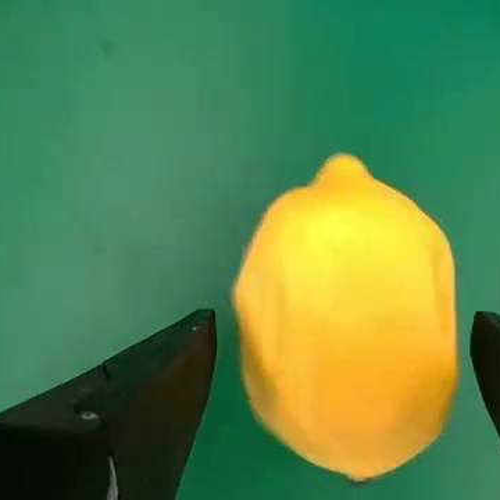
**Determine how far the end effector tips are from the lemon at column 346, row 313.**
0.8 in.

